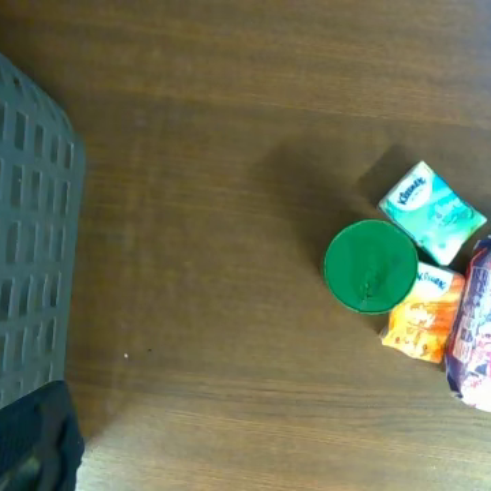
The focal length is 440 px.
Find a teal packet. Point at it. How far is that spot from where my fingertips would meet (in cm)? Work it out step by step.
Where the fingertips would meet: at (293, 403), depth ≈ 9.5 cm
Teal packet: at (422, 205), depth ≈ 36.0 cm
Ahead = object depth − fingertip depth = 36.0 − 9.5 = 26.5 cm
Right of the fingertips ≈ 10.1 cm
Down from the fingertips ≈ -6.7 cm
Total distance = √(ahead² + right² + down²) = √(26.5² + 10.1² + (-6.7)²) = 29.1 cm
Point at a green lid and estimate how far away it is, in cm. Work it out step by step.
Pixel: (370, 263)
Edge pixels: (338, 299), (404, 233)
Size in pixels = √((404 − 338)² + (299 − 233)²) = 93 px
Real size ≈ 6.5 cm
Distance from the camera = focal length × real size / size in pixels = 440 × 6.5 / 93 = 30.8 cm
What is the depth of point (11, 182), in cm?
28.8
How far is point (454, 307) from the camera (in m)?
0.357
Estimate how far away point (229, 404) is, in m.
0.393
